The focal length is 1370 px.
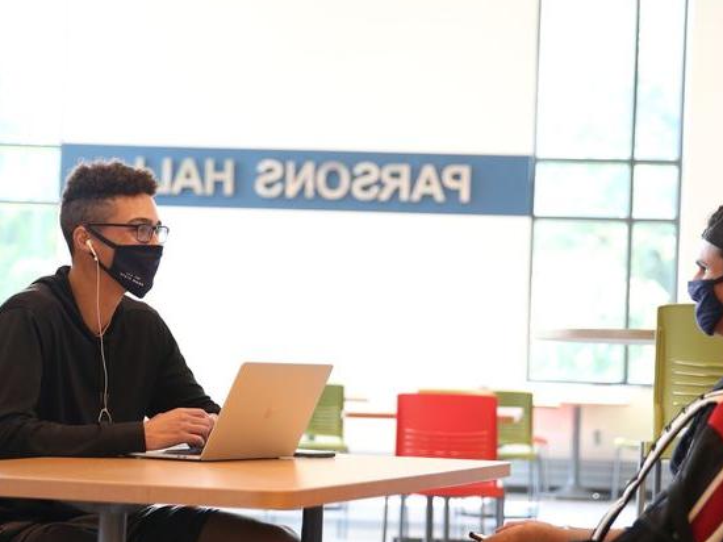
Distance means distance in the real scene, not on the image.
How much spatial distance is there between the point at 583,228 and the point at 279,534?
877 cm

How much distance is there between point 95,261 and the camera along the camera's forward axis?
2.94 meters

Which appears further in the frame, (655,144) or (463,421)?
(655,144)

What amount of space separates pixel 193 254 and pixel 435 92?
2426 mm

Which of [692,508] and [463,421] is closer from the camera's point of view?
[692,508]

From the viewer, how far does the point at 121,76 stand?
38.4 feet

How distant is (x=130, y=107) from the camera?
459 inches

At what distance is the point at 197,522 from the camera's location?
2831mm

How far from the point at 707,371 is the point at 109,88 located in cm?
803

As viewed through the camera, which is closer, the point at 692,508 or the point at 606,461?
the point at 692,508

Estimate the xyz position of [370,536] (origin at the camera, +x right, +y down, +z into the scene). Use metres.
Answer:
(0.05, 1.55, 7.98)

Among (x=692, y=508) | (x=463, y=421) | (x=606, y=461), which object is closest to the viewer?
(x=692, y=508)

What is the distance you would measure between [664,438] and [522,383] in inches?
361

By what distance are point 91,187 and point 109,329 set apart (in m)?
0.31

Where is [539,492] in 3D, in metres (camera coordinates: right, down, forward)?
(1.40, 1.75, 10.77)

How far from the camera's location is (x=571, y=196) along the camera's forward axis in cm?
1137

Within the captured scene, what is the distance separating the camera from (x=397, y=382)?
11.1 metres

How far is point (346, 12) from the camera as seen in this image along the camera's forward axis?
11.5 metres

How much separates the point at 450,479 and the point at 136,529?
69 centimetres

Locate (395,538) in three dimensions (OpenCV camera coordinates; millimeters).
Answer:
(184, 1464, 7470)

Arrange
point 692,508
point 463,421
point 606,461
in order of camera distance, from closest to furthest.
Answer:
point 692,508
point 463,421
point 606,461

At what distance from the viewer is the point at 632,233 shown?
11.3 m

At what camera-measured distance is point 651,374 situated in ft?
36.4
